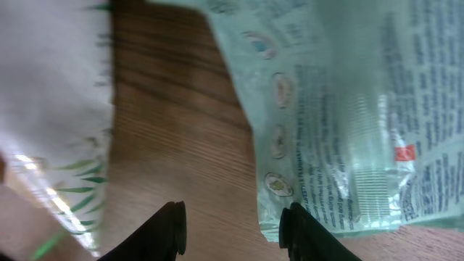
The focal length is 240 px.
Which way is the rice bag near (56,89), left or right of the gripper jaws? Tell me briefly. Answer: Going by the photo, left.
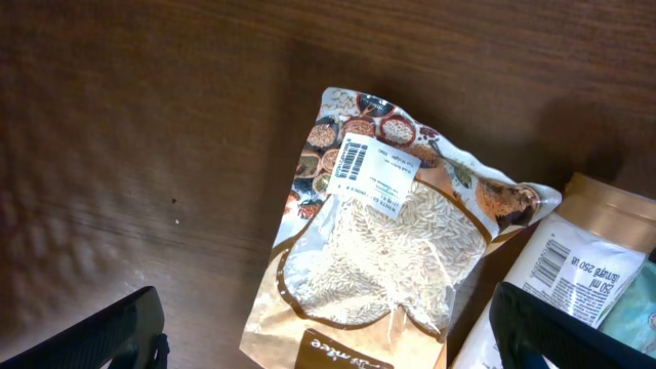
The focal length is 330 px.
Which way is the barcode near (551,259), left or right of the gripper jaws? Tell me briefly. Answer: Going by the photo, right.
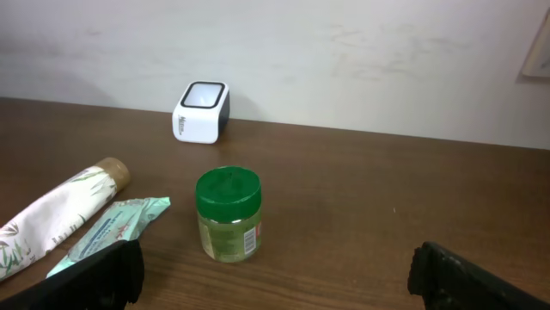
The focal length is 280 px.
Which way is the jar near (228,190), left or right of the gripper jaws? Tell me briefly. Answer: Going by the photo, left.
